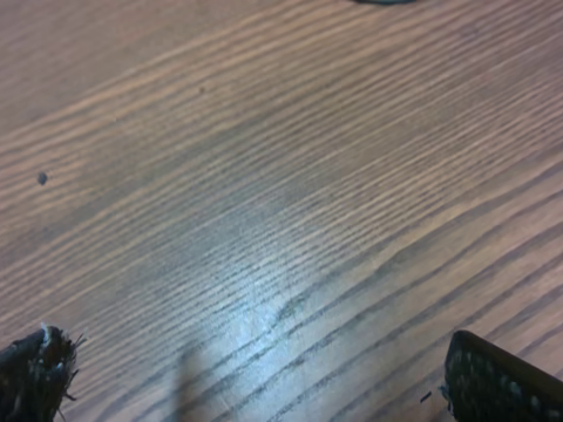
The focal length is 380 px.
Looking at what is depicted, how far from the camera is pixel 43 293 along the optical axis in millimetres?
170

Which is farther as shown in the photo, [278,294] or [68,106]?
[68,106]

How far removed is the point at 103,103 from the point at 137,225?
0.277 ft

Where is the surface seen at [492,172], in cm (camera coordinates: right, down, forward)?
(9.6, -1.8, 17.8)

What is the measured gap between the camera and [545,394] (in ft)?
0.22

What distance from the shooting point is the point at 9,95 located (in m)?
0.23

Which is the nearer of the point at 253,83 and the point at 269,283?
the point at 269,283

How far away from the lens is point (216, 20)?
0.774 ft

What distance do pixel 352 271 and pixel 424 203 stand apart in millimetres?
46

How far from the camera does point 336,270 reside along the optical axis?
0.541 feet

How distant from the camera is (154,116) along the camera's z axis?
8.17 inches

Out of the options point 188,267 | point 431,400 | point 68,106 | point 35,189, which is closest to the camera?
point 431,400

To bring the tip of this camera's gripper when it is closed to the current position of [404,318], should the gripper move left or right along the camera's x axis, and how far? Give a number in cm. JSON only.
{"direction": "right", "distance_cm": 5.4}

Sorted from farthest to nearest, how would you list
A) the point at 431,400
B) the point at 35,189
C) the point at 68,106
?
the point at 68,106
the point at 35,189
the point at 431,400

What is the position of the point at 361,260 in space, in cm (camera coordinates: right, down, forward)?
(3.4, 2.1, 16.6)

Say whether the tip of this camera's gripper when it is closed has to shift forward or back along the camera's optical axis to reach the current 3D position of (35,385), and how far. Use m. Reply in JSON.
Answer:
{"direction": "back", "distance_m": 0.019}

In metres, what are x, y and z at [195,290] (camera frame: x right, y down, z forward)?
(-0.038, 0.035, 0.166)

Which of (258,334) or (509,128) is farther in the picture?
(509,128)

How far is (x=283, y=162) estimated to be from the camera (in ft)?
0.62

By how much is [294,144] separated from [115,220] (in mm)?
97

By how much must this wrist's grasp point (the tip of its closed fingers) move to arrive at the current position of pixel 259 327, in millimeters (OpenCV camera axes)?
(-4, 14, 62)

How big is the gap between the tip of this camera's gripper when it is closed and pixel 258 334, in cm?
6.4

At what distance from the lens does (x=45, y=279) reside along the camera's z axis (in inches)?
6.80

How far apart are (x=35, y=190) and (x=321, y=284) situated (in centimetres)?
15.6

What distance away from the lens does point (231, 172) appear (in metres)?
0.19

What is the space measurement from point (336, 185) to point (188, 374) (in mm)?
105

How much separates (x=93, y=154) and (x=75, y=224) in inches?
1.62
